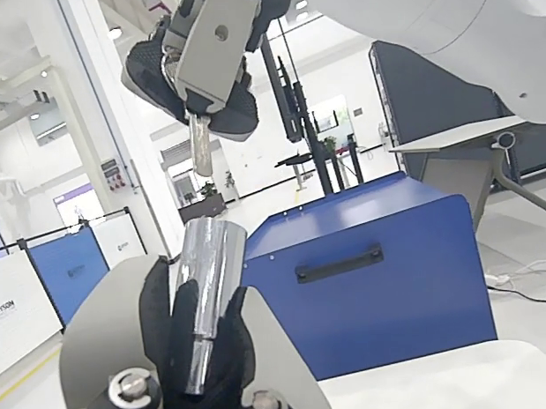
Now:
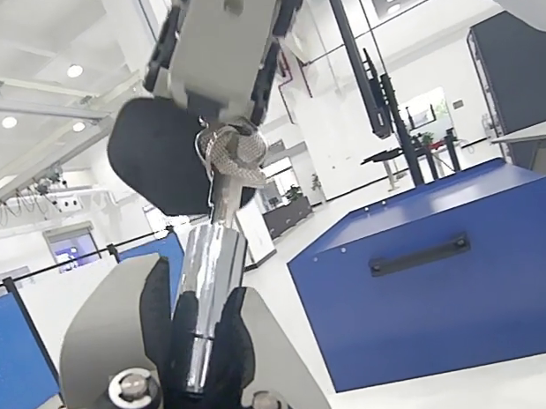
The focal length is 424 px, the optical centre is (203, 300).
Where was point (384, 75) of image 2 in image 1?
[296, 83]
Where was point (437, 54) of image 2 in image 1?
[341, 63]
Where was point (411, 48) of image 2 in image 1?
[318, 56]
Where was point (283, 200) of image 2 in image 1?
[198, 196]
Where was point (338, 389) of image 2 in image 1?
hidden
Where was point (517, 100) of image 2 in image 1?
[411, 113]
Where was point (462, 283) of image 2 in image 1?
[376, 290]
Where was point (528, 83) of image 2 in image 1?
[422, 99]
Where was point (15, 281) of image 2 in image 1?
out of view
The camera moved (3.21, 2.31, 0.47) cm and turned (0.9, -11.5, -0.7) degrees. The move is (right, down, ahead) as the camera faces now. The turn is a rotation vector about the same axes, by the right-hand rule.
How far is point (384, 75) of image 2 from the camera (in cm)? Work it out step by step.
Same point in image 1: (296, 83)
Lens distortion: too large to triangulate
Depth: about 235.4 cm
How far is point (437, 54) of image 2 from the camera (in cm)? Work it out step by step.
Same point in image 1: (341, 63)
Lens distortion: too large to triangulate
Depth: about 567.2 cm
